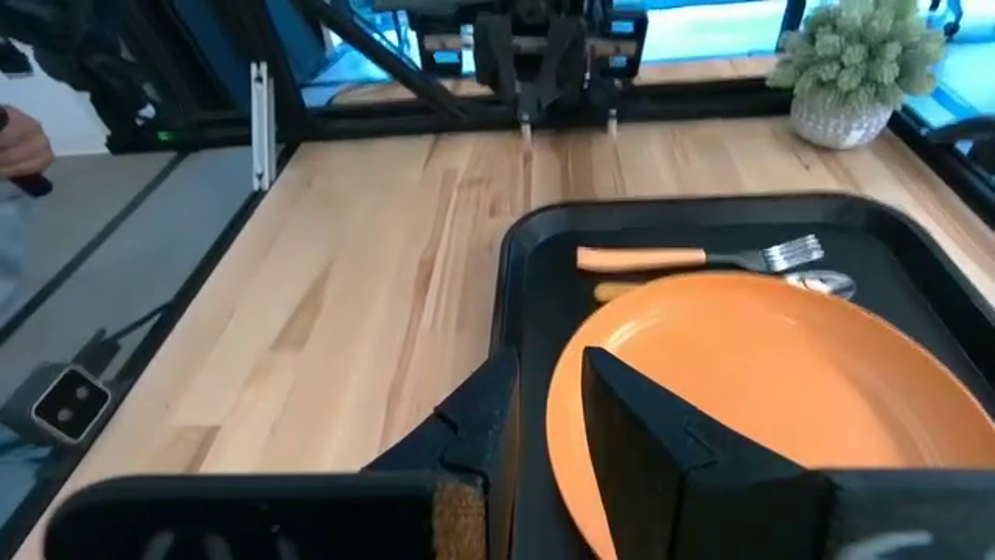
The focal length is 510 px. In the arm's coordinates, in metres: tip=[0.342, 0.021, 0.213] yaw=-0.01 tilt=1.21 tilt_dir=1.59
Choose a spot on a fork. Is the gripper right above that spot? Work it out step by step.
Fork: at (700, 257)
Going straight down, the gripper lands: below the image
Gap right in the image ≈ 0.139 m
Gap up in the image ≈ 0.272 m
Image right, in the arm's axes = (cos(yaw), sin(yaw)) = (cos(-0.01), sin(-0.01)) = (1.000, -0.010)
Image up, in the arm's axes = (-sin(yaw), cos(yaw)) = (0.010, 1.000)
Move = gap right · image right + gap up · image up = 0.139 · (1.000, -0.010) + 0.272 · (0.010, 1.000) = (0.142, 0.271) m
Goal = tip + move = (0.342, 0.021) + (0.142, 0.271) = (0.484, 0.292) m
Length of the move = √(0.142² + 0.271²) = 0.306 m
Lined up (within 0.02 m)? 0.306 ≥ 0.02, so no
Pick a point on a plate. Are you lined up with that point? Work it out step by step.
Plate: at (778, 391)
Going straight down, the gripper lands: below the image
Gap right in the image ≈ 0.159 m
Gap up in the image ≈ 0.142 m
Image right, in the arm's axes = (cos(yaw), sin(yaw)) = (cos(-0.01), sin(-0.01)) = (1.000, -0.010)
Image up, in the arm's axes = (-sin(yaw), cos(yaw)) = (0.010, 1.000)
Move = gap right · image right + gap up · image up = 0.159 · (1.000, -0.010) + 0.142 · (0.010, 1.000) = (0.160, 0.140) m
Goal = tip + move = (0.342, 0.021) + (0.160, 0.140) = (0.502, 0.161) m
Length of the move = √(0.160² + 0.140²) = 0.213 m
Lined up (within 0.02 m)? 0.213 ≥ 0.02, so no
